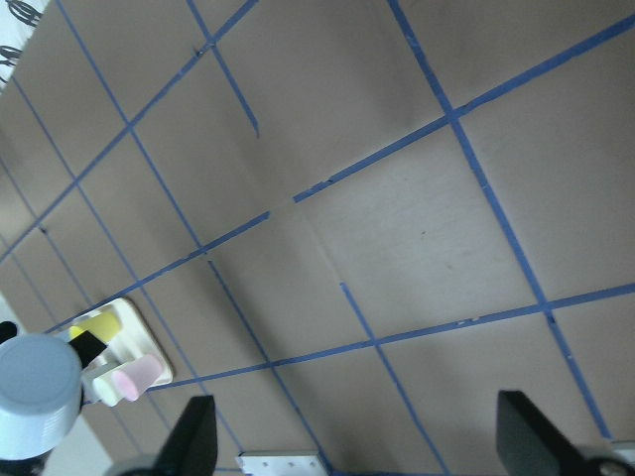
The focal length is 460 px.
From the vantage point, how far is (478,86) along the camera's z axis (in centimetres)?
47.5

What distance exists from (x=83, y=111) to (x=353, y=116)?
546 millimetres

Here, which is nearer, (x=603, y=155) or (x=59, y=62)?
(x=603, y=155)

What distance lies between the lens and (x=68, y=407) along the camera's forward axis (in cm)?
41.0

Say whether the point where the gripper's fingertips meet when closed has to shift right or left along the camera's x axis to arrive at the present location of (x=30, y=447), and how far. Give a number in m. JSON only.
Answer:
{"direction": "left", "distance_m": 0.267}

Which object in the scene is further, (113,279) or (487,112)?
(113,279)

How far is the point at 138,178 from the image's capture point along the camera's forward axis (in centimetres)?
82.3

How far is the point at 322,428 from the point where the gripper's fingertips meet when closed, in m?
0.728

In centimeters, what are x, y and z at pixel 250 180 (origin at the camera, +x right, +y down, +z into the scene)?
(-10.3, -8.5, 68.8)

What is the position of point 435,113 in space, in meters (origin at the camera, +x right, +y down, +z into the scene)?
(0.127, -0.137, 0.509)

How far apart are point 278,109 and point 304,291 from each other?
10.87 inches

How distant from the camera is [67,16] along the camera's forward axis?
0.755 meters

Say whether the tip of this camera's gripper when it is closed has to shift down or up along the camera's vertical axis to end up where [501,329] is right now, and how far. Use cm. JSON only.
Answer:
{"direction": "down", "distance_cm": 5.5}

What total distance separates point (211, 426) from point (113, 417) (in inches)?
53.82

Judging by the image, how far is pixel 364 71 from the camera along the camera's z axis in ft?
1.744

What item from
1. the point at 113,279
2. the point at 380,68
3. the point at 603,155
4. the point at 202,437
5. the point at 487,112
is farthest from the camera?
the point at 113,279

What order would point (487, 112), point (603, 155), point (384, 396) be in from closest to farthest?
1. point (603, 155)
2. point (487, 112)
3. point (384, 396)

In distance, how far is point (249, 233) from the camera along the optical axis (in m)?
0.732

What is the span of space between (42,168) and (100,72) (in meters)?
0.333

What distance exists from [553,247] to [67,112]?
84.1 centimetres

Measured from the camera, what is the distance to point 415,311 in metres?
0.625

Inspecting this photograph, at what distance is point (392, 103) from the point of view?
20.83 inches

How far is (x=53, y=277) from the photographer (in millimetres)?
1160

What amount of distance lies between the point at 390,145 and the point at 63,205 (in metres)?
0.775

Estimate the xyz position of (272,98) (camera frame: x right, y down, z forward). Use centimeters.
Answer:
(-6.3, -18.5, 61.2)

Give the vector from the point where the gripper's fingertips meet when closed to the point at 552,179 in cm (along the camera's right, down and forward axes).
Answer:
(22.7, -11.7, 31.2)

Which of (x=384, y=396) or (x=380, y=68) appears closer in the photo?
(x=380, y=68)
